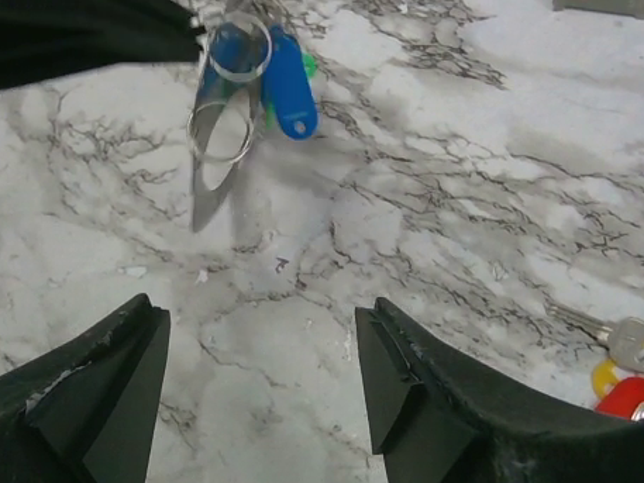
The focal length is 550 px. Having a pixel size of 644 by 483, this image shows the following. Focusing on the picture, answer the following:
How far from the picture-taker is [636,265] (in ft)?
0.929

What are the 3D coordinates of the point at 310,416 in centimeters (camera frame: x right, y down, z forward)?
(-0.6, 8.6, 27.3)

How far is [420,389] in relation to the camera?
9.1 cm

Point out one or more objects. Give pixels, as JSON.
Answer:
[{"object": "keyring", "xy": [220, 137]}]

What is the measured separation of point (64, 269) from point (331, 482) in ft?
0.651

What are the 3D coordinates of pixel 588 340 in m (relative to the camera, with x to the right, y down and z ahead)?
(0.127, 0.047, 0.272)

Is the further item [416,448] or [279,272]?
[279,272]

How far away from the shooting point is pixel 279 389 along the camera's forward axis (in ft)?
0.919

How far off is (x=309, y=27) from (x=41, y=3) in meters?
0.254

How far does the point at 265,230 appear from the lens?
0.317 m

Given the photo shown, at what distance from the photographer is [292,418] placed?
274 millimetres

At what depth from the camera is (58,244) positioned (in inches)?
13.08

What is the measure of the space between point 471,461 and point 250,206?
10.58 inches

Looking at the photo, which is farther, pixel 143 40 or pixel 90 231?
pixel 90 231

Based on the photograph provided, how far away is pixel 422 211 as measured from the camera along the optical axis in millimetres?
310

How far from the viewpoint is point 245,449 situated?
27.0 centimetres

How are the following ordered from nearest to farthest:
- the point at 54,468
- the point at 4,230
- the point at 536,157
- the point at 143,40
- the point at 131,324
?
the point at 54,468 → the point at 131,324 → the point at 143,40 → the point at 536,157 → the point at 4,230

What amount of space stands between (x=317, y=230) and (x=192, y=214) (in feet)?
0.254
